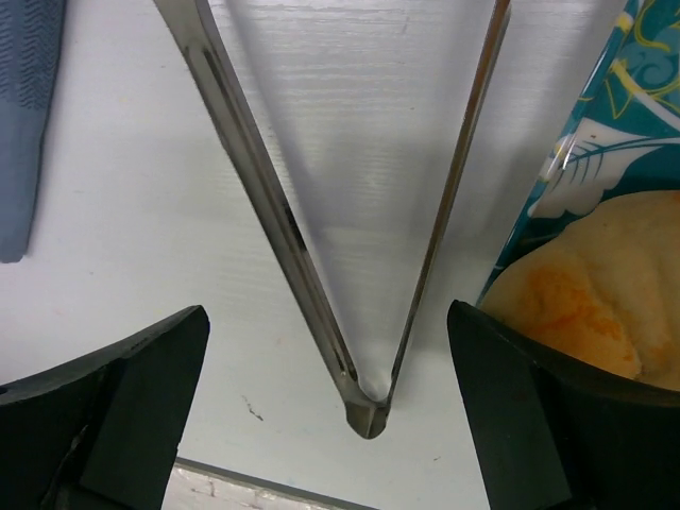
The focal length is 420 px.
Estimate how far from the lens the patterned blue tray at pixel (617, 148) is. Use a full sentence.
As far as I can tell, the patterned blue tray at pixel (617, 148) is 0.133m from the camera.
left/right distance from the fingertips to the patterned blue tray at pixel (617, 148)
Use a full sentence.
The off-center distance of the patterned blue tray at pixel (617, 148) from the gripper centerline is 0.094m to the right.
how far left or right do the fingers have to go to be in line with the bread
Use a full sentence.
Compared with the fingertips, the bread sits off to the side by 0.074m to the right.
